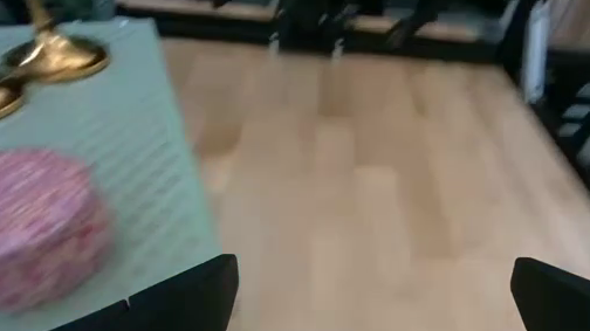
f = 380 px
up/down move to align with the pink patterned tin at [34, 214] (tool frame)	Up 0.7 cm
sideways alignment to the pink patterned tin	Left 11.9 cm
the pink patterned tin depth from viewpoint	13.4 cm
